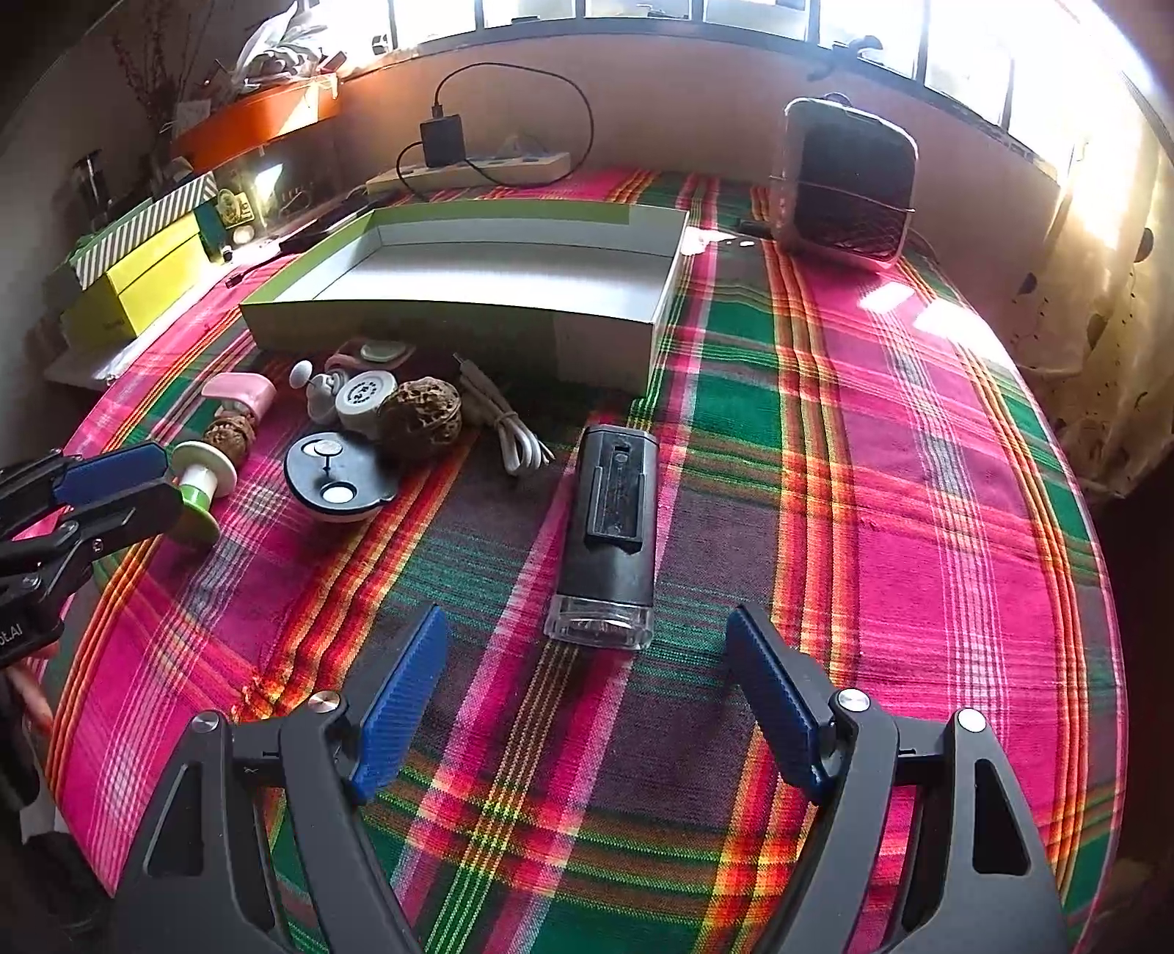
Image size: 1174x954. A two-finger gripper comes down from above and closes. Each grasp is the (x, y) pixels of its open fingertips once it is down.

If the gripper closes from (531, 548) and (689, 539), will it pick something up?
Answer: Yes

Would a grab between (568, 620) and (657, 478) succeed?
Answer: No

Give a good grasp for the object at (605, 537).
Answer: [[536, 532], [690, 544]]

